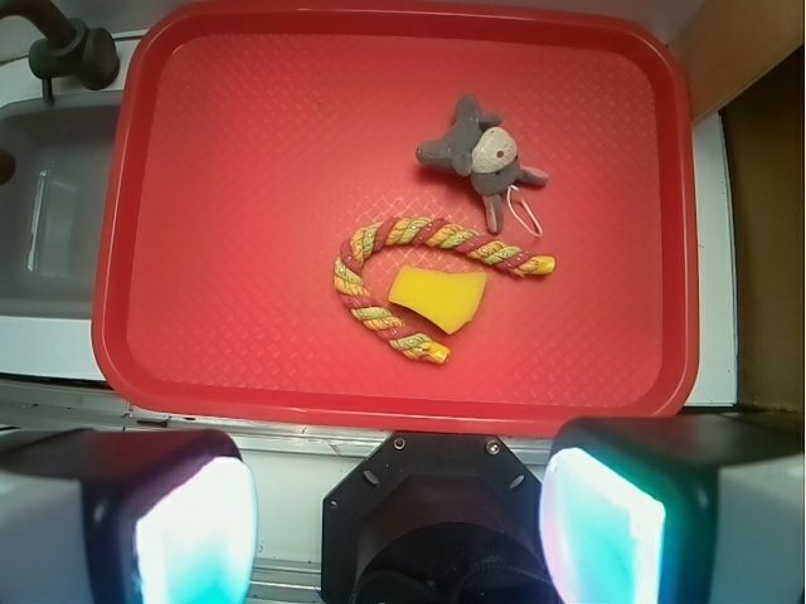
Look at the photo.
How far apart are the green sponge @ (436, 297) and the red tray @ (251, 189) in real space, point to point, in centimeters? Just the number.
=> 15.5
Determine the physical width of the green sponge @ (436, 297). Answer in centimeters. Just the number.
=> 3.6
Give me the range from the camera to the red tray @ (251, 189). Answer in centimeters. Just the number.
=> 30.0
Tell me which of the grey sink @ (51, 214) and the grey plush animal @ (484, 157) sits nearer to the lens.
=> grey plush animal
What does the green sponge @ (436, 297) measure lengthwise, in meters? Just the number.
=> 0.060
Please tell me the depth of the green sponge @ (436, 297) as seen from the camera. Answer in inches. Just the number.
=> 11.1
